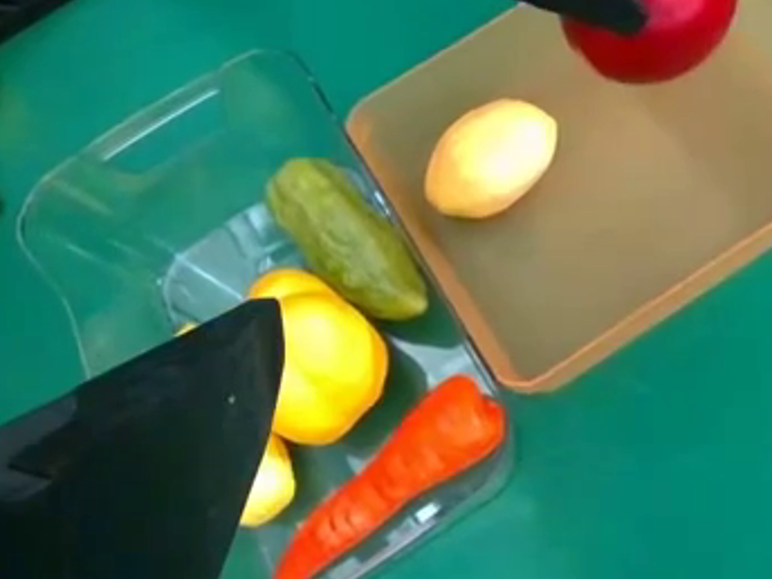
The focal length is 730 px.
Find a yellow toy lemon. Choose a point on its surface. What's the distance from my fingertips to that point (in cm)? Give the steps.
Where the fingertips would meet: at (557, 326), depth ≈ 10.9 cm
Yellow toy lemon: at (490, 160), depth ≈ 39.3 cm
Forward = object depth − fingertip depth = 39.3 − 10.9 = 28.4 cm
Right of the fingertips ≈ -0.9 cm
Down from the fingertips ≈ -4.1 cm
Total distance = √(forward² + right² + down²) = √(28.4² + (-0.9)² + (-4.1)²) = 28.7 cm
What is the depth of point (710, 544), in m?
0.34
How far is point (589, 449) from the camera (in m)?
0.37
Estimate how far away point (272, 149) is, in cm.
42.8
